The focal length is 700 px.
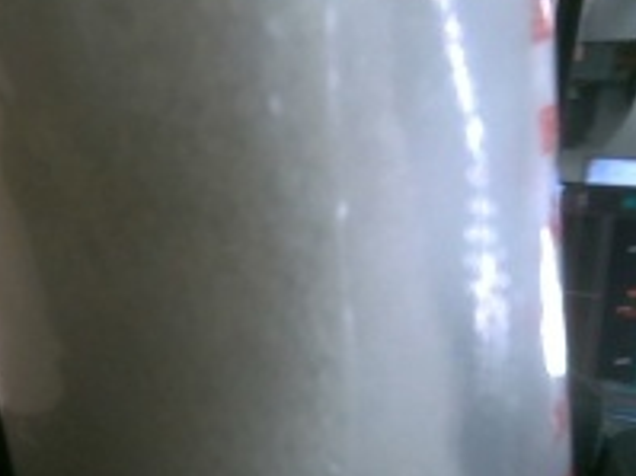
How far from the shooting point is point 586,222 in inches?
121.84

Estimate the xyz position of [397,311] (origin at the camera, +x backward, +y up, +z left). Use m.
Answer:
(-0.059, -0.006, -0.006)

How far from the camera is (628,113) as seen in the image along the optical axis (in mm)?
3580

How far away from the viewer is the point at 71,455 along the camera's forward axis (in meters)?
0.060

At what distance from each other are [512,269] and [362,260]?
0.015 metres

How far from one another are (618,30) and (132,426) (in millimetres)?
3817

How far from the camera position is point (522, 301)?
65 mm

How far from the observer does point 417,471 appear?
0.061 meters

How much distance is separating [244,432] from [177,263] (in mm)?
15

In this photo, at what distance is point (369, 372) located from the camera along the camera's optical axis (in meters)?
0.059

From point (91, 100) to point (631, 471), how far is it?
0.063 m

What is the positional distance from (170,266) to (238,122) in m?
0.013

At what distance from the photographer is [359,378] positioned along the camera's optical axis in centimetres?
5.8

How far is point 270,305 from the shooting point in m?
0.056

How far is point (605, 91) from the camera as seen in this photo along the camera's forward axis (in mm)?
3602

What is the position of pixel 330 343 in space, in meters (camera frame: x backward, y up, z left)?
(-0.057, -0.009, -0.001)

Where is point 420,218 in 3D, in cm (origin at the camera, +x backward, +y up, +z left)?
(-6.0, 0.1, -0.8)

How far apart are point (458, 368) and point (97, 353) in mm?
31
